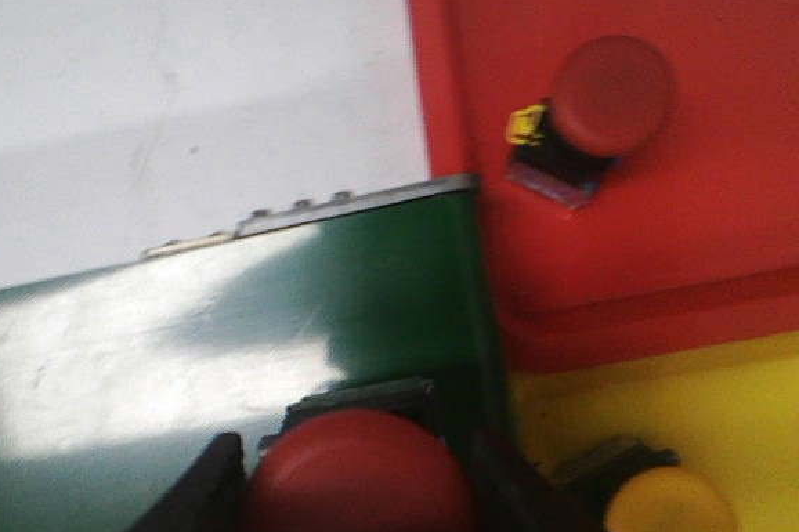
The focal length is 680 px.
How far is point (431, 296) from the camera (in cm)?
21.2
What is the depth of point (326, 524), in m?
0.09
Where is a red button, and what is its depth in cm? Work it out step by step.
Position in the image: (613, 86)
Edge pixels: (550, 96), (672, 96)
Apparent span = 672 - 550 = 122 px
Real span ≈ 3.5 cm
Depth = focal length × real span / apparent span = 680 × 3.5 / 122 = 19.5 cm
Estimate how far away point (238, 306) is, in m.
0.22
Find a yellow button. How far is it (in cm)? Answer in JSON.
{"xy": [668, 513], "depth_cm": 19.1}
